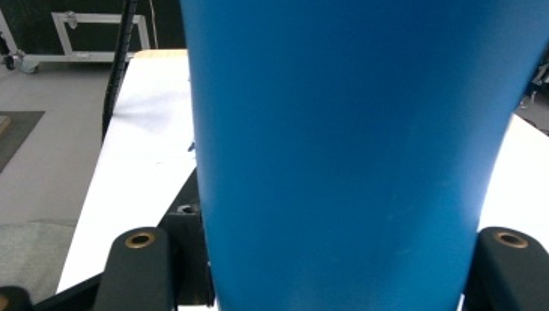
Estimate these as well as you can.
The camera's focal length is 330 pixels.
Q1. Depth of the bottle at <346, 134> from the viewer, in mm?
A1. 45

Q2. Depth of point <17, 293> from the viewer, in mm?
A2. 59

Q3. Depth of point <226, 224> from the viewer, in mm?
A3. 61

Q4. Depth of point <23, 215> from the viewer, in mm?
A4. 1114

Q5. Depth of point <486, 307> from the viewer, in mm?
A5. 68

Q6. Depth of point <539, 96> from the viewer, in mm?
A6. 2130

